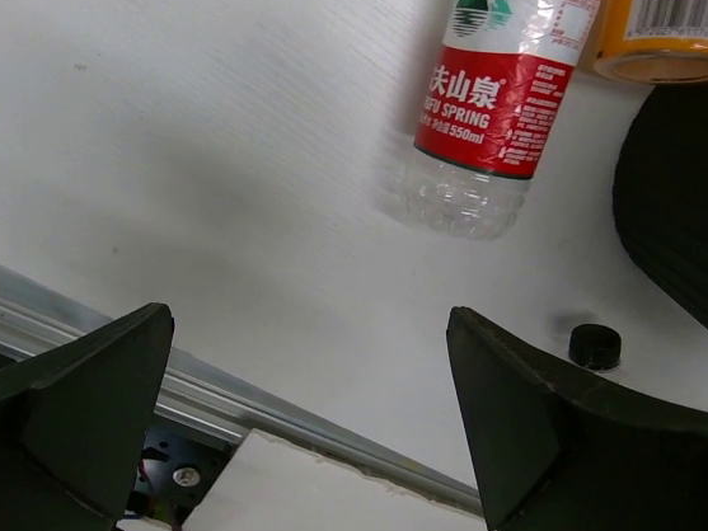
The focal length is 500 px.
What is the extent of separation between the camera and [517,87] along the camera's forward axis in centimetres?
21.9

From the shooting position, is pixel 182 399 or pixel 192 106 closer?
pixel 192 106

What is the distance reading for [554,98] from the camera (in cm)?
22.8

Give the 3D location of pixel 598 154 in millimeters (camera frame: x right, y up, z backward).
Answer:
(145, 66, -303)

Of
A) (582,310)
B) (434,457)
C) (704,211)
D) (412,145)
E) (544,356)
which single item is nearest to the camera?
(544,356)

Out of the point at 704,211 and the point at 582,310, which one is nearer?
the point at 704,211

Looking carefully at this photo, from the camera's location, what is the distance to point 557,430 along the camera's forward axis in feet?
0.26

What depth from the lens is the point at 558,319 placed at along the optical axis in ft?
1.16

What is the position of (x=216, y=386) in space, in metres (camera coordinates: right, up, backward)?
(-0.098, -0.086, -0.350)

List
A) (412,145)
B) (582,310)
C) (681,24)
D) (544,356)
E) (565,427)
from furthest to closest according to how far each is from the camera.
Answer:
(582,310), (412,145), (681,24), (544,356), (565,427)

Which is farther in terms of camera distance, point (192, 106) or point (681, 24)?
point (192, 106)

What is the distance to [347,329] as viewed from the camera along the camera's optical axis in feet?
1.11

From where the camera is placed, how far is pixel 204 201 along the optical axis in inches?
11.28

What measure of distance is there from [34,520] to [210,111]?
0.739ft

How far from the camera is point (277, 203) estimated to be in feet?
0.96

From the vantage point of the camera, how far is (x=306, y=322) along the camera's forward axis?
13.05 inches

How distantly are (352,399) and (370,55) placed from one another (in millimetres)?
232

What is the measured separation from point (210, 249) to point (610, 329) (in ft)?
0.85

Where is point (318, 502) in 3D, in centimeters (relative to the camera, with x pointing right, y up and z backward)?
(-2.9, -19.1, -40.1)

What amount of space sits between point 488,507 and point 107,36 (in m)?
0.26

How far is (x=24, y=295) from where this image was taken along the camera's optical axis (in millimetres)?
304

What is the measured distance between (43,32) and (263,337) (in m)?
0.21

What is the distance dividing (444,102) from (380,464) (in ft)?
0.94
